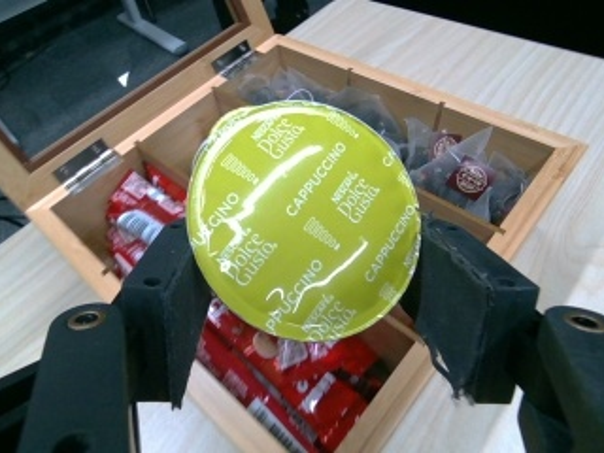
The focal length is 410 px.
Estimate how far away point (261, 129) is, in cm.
8.7
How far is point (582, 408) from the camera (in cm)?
5.2
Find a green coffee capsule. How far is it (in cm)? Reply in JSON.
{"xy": [304, 221], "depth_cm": 8.3}
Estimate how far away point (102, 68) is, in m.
1.69
